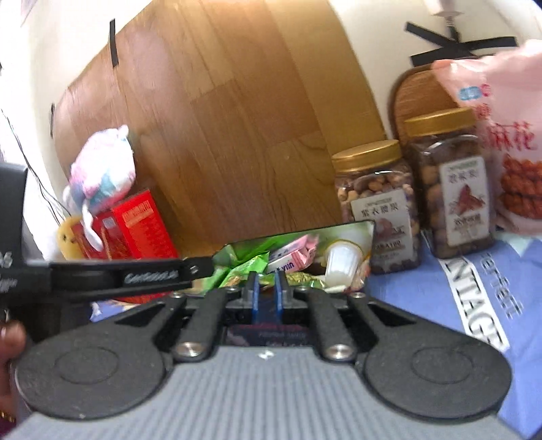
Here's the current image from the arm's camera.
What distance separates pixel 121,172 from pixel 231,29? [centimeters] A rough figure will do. 31 centimeters
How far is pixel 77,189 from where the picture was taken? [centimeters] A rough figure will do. 35 centimeters
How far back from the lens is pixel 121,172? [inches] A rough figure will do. 16 inches
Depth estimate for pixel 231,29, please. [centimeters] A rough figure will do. 31 centimeters
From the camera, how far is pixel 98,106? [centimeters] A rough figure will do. 44 centimeters
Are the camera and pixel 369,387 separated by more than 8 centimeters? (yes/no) no
